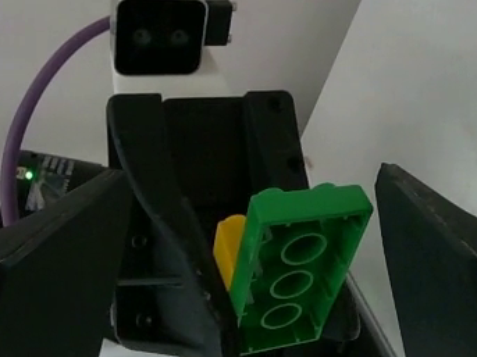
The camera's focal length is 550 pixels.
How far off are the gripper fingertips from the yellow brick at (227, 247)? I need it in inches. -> Straight-line range from the fingertips to the yellow brick at (227, 247): 1.2 inches.
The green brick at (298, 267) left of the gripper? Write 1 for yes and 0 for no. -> 0
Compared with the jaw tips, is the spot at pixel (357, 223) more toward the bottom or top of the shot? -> The spot at pixel (357, 223) is nearer the bottom of the shot than the jaw tips.
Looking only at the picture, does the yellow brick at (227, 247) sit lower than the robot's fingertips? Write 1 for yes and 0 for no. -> 1.
